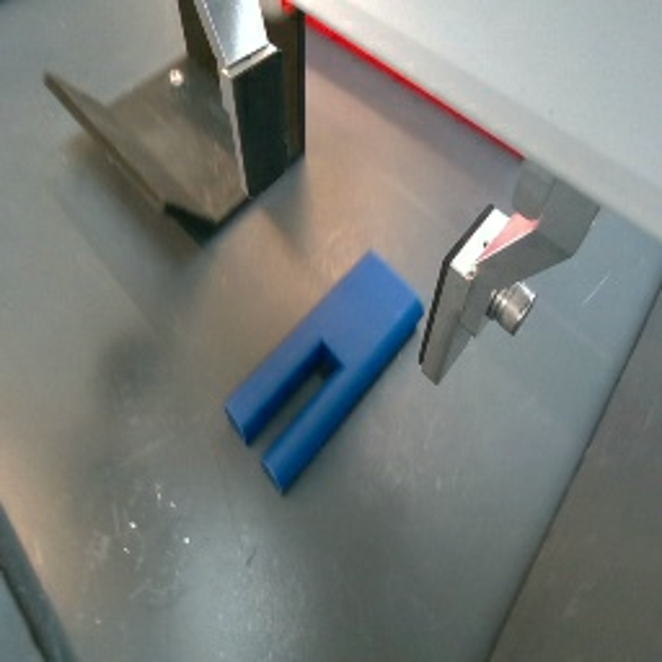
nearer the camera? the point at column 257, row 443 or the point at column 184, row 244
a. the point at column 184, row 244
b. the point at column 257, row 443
b. the point at column 257, row 443
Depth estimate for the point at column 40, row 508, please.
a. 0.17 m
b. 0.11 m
a. 0.17 m
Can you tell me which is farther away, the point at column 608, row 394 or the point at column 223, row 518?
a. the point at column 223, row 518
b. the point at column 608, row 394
b. the point at column 608, row 394
